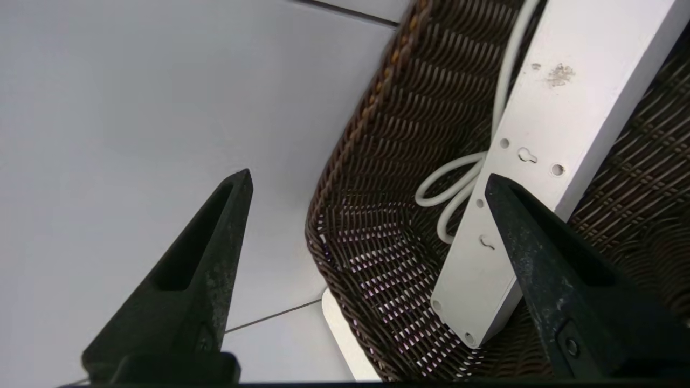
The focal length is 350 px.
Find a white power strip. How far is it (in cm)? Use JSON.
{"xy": [602, 41], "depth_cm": 15.0}
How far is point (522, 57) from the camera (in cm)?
19.5
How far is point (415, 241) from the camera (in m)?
0.322
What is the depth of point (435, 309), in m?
0.268
